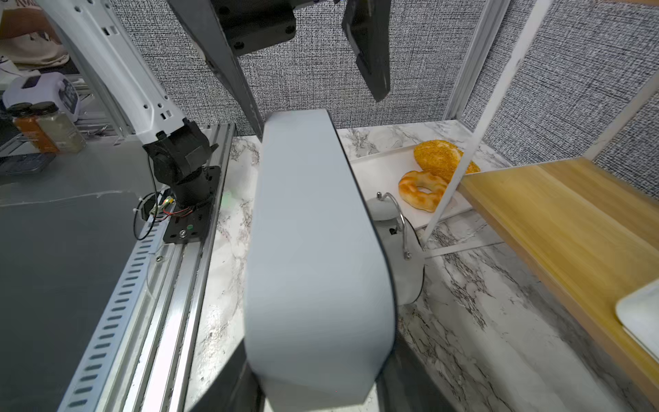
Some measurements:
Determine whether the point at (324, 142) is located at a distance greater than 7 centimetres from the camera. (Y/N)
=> Y
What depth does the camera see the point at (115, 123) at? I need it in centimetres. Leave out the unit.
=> 64
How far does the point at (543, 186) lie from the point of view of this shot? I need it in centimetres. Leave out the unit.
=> 28
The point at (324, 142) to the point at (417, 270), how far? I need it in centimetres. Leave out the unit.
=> 19
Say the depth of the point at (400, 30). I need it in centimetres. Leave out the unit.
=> 63
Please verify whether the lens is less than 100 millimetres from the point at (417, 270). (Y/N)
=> N
